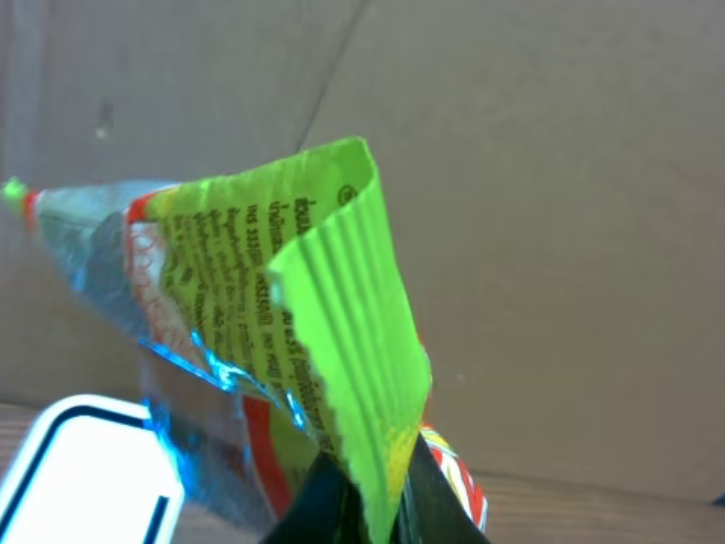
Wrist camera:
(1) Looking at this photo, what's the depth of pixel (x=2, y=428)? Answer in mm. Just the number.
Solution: 343
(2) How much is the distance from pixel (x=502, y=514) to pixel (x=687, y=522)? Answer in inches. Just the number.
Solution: 10.6
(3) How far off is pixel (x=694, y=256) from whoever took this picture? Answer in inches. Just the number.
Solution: 14.3
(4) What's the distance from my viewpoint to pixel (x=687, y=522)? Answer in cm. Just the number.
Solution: 55.1
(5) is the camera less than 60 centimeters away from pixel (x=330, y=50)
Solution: Yes
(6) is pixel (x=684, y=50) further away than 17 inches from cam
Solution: No
